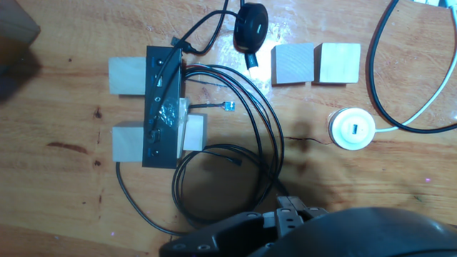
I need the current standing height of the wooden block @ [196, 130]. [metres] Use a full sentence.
The wooden block @ [196, 130] rises 0.051 meters from the table.
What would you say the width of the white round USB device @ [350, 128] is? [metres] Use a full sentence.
Side to side, the width of the white round USB device @ [350, 128] is about 0.062 meters.
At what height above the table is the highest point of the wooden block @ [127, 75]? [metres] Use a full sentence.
Measured up from the table, the highest point of the wooden block @ [127, 75] is at 0.053 meters.
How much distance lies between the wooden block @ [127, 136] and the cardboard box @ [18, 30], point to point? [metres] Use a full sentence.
Measured point to point, the wooden block @ [127, 136] and the cardboard box @ [18, 30] are 0.202 meters apart.
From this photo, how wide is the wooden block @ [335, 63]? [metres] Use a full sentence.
A grasp on the wooden block @ [335, 63] requires a jaw opening of about 0.054 meters.
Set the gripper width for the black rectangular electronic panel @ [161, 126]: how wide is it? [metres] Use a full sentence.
The true width of the black rectangular electronic panel @ [161, 126] is 0.041 meters.
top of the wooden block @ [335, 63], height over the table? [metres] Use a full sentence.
Measured up from the table, the highest point of the wooden block @ [335, 63] is at 0.050 meters.
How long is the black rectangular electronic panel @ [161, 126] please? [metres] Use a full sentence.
The span of the black rectangular electronic panel @ [161, 126] along its longest direction is 0.145 meters.
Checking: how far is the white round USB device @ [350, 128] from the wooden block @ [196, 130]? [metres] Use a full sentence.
distance from the white round USB device @ [350, 128] to the wooden block @ [196, 130] is roughly 0.213 meters
